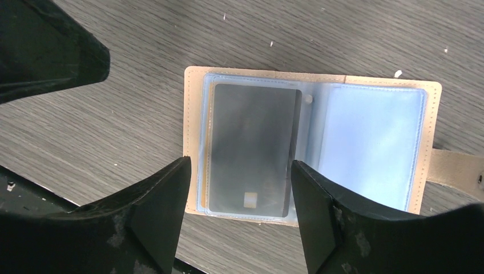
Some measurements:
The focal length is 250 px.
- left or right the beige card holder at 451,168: Right
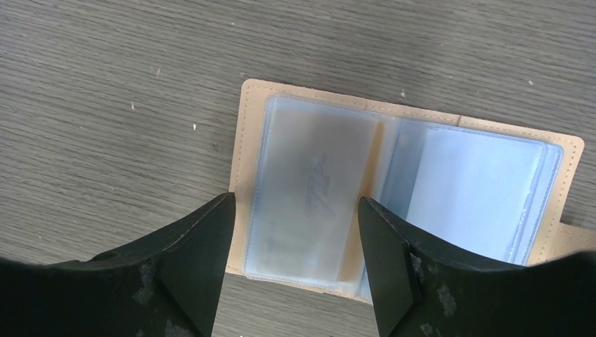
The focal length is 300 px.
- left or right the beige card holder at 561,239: Right
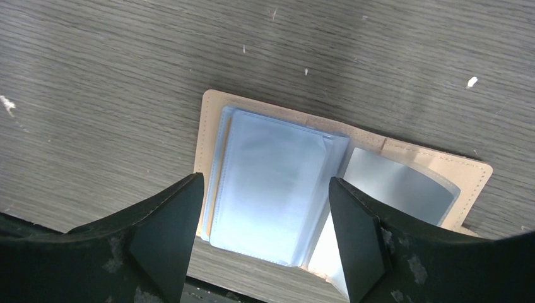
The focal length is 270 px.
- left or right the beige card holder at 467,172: Right
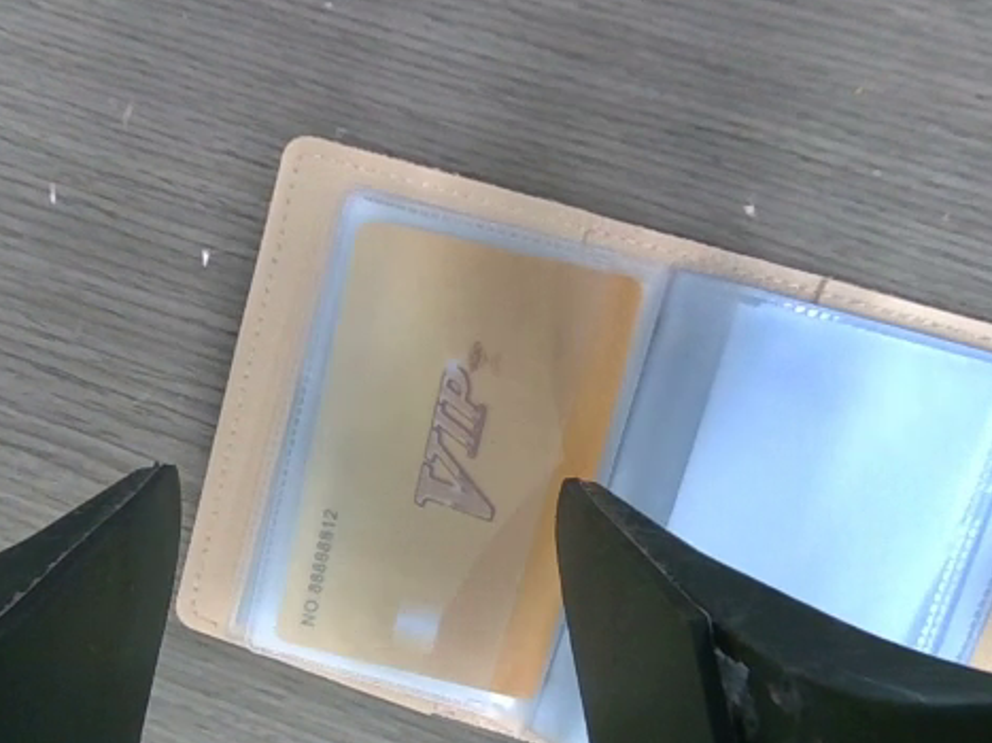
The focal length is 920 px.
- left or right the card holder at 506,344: Right
